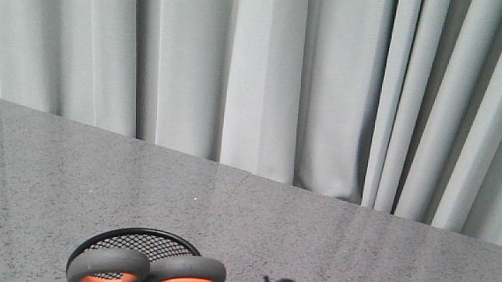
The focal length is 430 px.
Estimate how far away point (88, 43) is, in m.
0.713
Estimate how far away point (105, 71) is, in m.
0.706
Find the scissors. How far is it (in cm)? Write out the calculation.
Location: (114, 281)
Edges: (67, 276), (225, 276)
Size in the image = 225 - 67 = 158 px
Real size ≈ 8.9 cm
Depth = focal length · real size / size in the image = 430 · 8.9 / 158 = 24.2 cm
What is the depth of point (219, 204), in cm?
59.5
